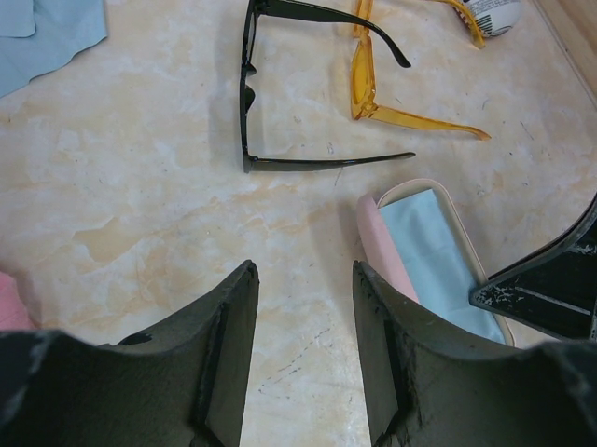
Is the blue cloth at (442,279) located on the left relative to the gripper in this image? no
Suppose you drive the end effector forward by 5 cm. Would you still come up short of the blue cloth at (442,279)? yes
